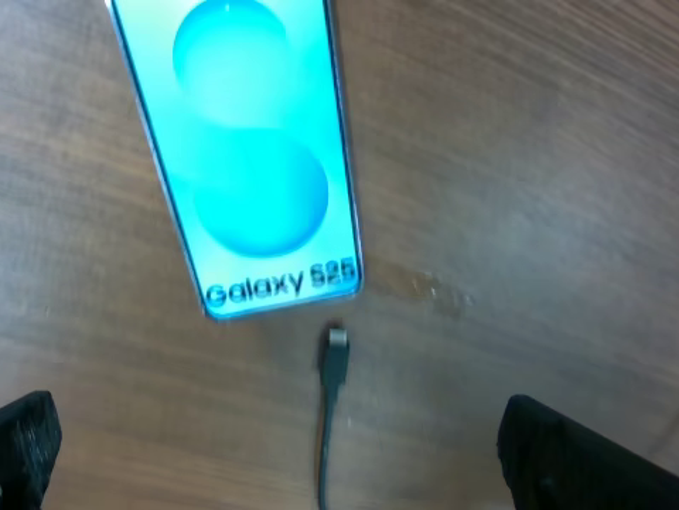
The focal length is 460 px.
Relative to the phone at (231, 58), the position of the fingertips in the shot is lower.
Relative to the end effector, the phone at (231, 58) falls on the left.
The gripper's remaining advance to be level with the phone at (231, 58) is 10.0 centimeters.
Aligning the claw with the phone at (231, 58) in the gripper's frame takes 1.8 centimeters to the left and 6.4 centimeters up.
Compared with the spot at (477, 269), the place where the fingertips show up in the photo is lower.
